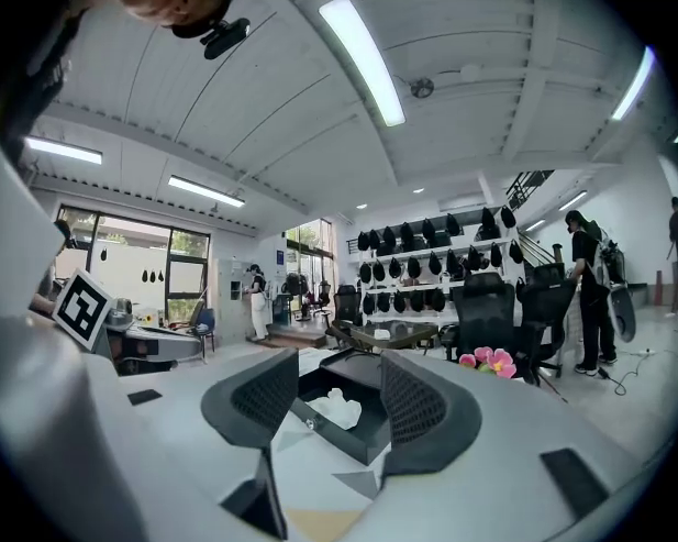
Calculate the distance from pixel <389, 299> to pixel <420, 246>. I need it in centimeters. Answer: I get 78.4 cm.
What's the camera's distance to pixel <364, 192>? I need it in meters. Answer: It's roughly 2.910 m from the lens.
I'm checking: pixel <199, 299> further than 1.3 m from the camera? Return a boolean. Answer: true
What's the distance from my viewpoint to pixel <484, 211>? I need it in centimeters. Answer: It's 149.8 cm away.
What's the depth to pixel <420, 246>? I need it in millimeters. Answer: About 2009 mm.
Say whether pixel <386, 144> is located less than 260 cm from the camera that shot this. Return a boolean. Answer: true
